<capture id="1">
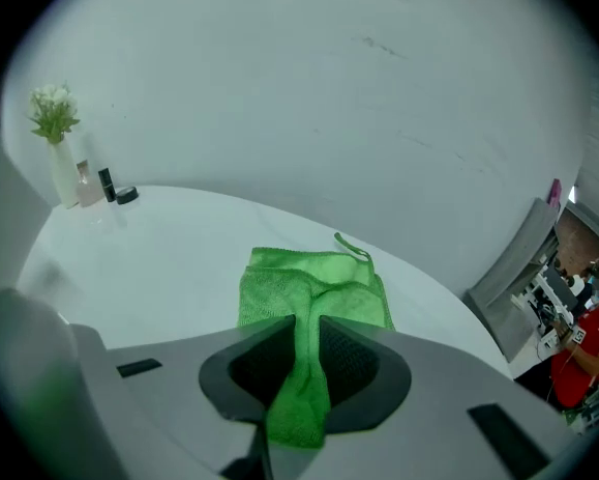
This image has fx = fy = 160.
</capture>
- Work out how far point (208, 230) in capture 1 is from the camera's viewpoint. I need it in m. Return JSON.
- {"result_m": 0.196}
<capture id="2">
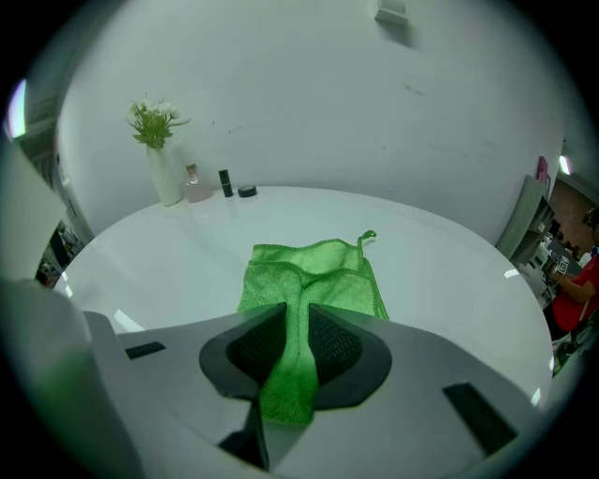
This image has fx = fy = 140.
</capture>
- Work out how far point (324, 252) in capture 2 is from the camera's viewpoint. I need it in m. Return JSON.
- {"result_m": 0.145}
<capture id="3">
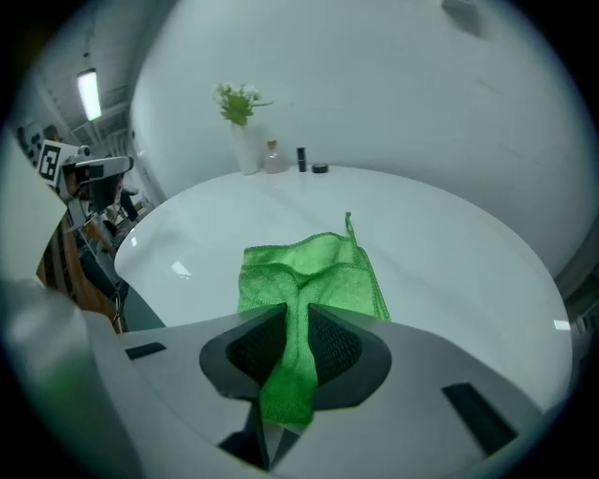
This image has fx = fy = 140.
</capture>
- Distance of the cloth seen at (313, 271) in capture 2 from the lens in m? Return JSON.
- {"result_m": 0.135}
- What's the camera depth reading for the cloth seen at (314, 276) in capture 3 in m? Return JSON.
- {"result_m": 0.126}
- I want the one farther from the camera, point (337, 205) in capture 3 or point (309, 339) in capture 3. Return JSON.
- {"result": "point (337, 205) in capture 3"}
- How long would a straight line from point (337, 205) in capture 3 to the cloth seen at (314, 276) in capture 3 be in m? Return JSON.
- {"result_m": 0.159}
